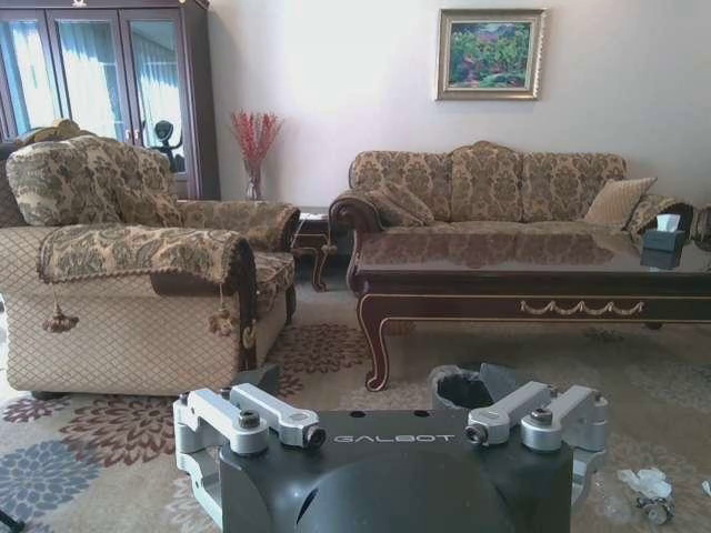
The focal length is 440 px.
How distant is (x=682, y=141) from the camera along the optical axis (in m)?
3.439

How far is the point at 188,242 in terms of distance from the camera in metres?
1.355

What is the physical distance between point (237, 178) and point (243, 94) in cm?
66.6

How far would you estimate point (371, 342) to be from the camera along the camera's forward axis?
1702 millimetres

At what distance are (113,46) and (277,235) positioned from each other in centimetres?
215.0

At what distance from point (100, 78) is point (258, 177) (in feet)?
4.311

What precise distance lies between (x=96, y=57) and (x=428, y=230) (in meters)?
2.694

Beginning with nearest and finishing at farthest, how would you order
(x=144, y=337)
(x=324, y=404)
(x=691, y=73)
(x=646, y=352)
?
(x=144, y=337), (x=324, y=404), (x=646, y=352), (x=691, y=73)

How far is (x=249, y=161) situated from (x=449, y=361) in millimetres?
2316

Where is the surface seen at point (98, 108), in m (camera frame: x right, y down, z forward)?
(-1.936, -1.225, 3.236)

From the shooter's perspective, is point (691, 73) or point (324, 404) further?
point (691, 73)

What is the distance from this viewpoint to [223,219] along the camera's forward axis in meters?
2.268

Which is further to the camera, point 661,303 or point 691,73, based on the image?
point 691,73

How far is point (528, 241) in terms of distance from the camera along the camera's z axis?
2162 mm

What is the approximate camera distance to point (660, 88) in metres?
3.356

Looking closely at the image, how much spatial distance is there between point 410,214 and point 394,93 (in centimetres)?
118.5

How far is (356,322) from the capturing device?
8.050 ft

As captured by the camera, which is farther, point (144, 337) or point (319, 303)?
point (319, 303)

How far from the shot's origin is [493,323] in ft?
8.032

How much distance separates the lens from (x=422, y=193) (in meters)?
3.301

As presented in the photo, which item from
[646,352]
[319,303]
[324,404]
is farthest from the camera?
[319,303]

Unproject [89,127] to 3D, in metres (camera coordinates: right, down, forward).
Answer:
(-1.998, -1.082, 3.229)

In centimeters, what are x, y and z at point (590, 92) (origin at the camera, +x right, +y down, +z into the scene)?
(181.5, -140.3, 338.9)
